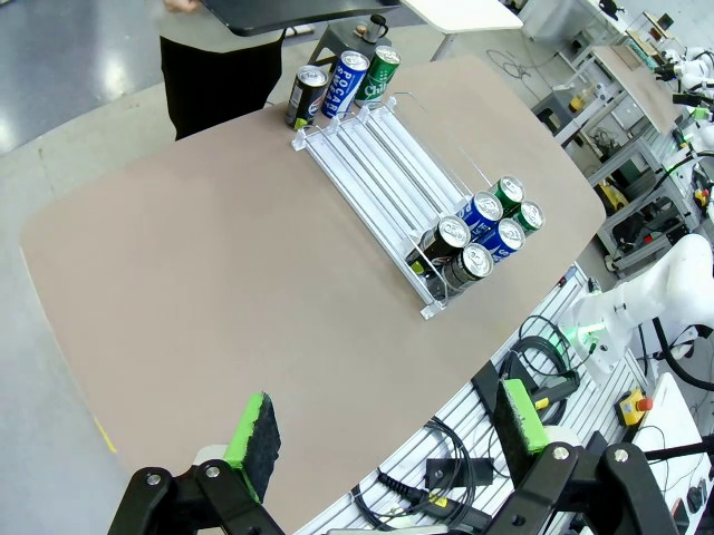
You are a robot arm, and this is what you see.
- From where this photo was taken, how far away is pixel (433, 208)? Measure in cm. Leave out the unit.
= 72.4
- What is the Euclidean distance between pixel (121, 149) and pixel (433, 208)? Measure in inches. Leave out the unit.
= 57.2
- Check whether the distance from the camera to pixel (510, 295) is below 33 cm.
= no
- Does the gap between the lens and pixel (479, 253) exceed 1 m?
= no
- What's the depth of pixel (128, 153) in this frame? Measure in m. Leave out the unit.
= 1.499
